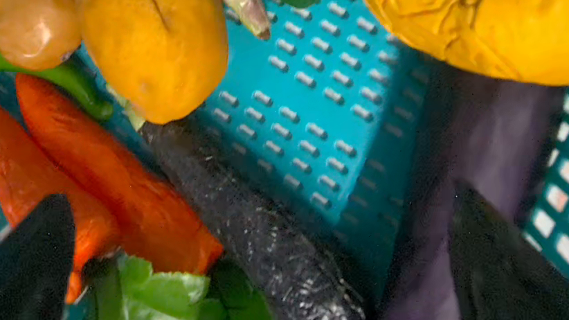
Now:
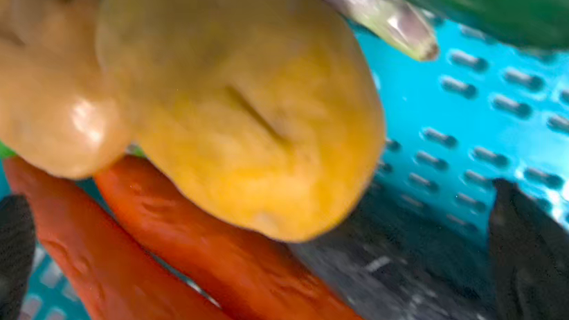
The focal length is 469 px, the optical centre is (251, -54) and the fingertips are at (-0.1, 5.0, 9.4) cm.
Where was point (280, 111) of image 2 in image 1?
[170, 11]
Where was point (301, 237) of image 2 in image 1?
[162, 117]
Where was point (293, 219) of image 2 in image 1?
[160, 89]
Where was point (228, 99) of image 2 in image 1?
out of view
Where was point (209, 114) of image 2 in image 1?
out of view
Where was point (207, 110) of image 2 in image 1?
out of view
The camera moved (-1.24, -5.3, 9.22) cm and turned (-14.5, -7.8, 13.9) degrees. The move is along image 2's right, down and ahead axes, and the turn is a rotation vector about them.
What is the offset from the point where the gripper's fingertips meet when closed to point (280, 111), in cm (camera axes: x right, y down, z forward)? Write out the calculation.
Same point in image 1: (170, 11)
Lens distortion: small
Corrected for the turn = (170, 11) rotated by (14.5, 7.8, -13.9) degrees = (238, -98)
Parallax in y = -98 - 111 = -209 px
Pixels from centre = -98 - (-54) = -44 px
Depth = (focal length · move down - pixels from centre · move ahead) / parallax = (469 · (-5.3) - (-44) · 9.22) / (-209) = (-2485.7 - (-405.68)) / (-209) = -2080.02 / (-209) = 10.0 cm
Right of the camera ≈ 0.6 cm
Down from the camera ≈ 3.3 cm
Offset = (right, down, depth) - fingertips = (0.6, 3.3, 10.0) - (-0.1, 5.0, 9.4) = (0.7, -1.7, 0.6) cm
Between the fingers? maybe
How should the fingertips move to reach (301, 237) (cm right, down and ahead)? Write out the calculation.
Same point in image 1: (162, 117)
Lens distortion: small
Corrected for the turn = (162, 117) rotated by (14.5, 7.8, -13.9) degrees = (257, -1)
Parallax in y = -1 - 237 = -238 px
Pixels from centre = -1 - (-54) = 53 px
Depth = (focal length · move down - pixels from centre · move ahead) / parallax = (469 · (-5.3) - 53 · 9.22) / (-238) = (-2485.7 - 488.66) / (-238) = -2974.36 / (-238) = 12.5 cm
Right of the camera ≈ 1.3 cm
Down from the camera ≈ 7.2 cm
Offset = (right, down, depth) - fingertips = (1.3, 7.2, 12.5) - (-0.1, 5.0, 9.4) = (1.4, 2.2, 3.1) cm
Between the fingers? no
